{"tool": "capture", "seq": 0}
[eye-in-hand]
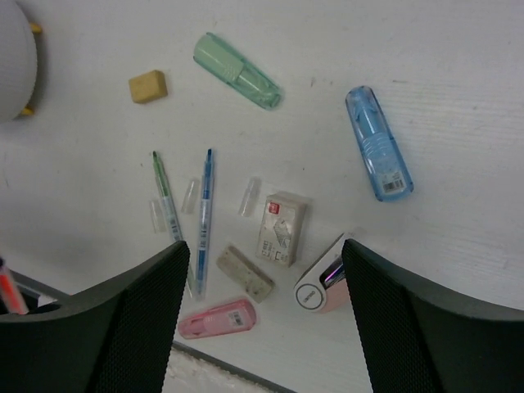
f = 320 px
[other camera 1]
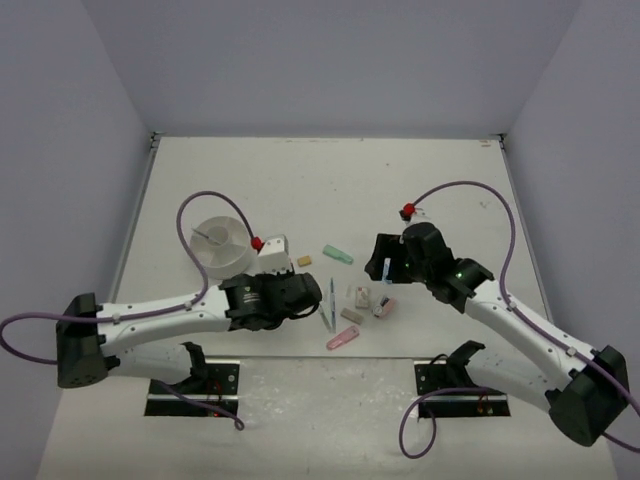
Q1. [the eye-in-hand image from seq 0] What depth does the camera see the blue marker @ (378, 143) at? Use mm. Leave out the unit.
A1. 225

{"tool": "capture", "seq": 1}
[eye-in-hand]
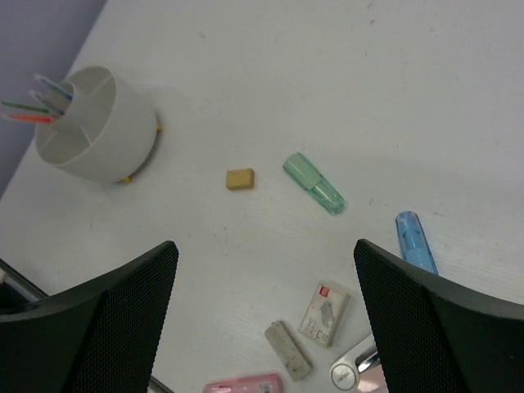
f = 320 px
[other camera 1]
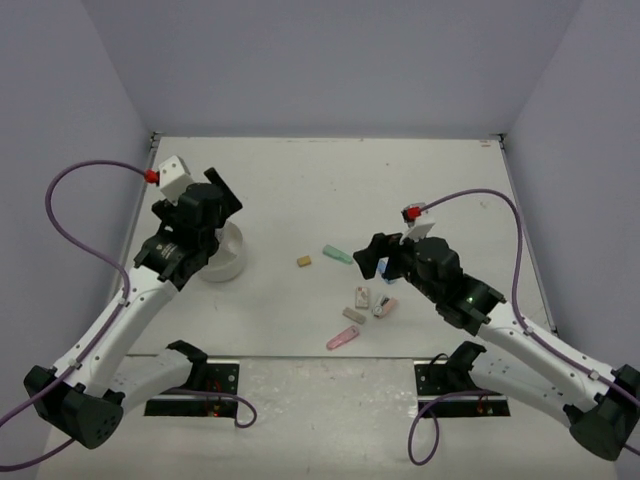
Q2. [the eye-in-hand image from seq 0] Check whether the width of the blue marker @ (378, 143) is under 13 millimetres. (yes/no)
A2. no

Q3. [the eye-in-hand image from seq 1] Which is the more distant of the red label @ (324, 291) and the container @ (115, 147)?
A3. container

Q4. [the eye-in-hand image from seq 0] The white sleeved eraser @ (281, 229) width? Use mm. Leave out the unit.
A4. 32

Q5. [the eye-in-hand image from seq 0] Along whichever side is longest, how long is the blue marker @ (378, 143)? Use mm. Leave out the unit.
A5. 85

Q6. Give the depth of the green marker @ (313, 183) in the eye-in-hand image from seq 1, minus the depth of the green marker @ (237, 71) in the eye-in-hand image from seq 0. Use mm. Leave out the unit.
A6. 90

